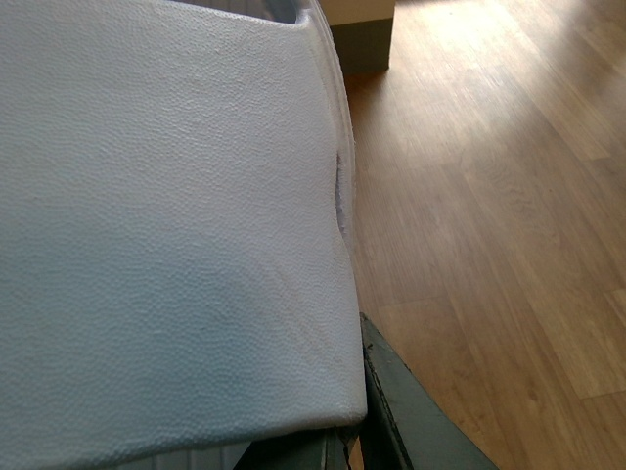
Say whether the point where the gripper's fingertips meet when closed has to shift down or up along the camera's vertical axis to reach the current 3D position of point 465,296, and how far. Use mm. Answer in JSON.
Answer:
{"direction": "down", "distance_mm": 58}

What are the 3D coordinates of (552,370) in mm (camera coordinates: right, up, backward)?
(303, -166, -490)

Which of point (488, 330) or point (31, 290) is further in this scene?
point (488, 330)

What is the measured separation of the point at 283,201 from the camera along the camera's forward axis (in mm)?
70

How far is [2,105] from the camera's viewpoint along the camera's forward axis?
6.0 cm

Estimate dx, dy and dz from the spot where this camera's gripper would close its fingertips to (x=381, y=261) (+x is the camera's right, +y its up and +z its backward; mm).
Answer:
(97, -11, -497)

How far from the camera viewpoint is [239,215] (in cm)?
6.5

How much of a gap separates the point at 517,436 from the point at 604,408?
0.375ft

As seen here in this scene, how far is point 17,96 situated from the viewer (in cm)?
6.1

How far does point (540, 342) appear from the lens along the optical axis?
0.512 meters

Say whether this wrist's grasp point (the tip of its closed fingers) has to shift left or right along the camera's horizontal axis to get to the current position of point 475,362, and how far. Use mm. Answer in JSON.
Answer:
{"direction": "right", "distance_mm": 202}

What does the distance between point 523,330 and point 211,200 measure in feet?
1.851

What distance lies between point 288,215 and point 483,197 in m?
0.665

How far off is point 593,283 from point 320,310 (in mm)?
635

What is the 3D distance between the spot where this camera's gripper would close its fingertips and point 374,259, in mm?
507

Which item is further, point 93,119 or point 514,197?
point 514,197

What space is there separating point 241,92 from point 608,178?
31.88 inches

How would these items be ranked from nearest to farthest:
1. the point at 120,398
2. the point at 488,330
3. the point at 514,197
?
the point at 120,398
the point at 488,330
the point at 514,197

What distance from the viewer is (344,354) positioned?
0.070m

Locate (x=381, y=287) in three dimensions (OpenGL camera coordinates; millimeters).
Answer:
(100, -70, -571)

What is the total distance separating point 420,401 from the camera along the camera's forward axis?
0.221ft

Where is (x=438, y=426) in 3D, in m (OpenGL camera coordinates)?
(0.020, -0.030, -0.063)

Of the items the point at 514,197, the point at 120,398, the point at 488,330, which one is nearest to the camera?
the point at 120,398

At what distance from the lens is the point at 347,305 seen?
2.97 inches

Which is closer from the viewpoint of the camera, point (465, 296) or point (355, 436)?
point (355, 436)

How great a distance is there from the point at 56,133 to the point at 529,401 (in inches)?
21.74

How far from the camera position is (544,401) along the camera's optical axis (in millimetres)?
469
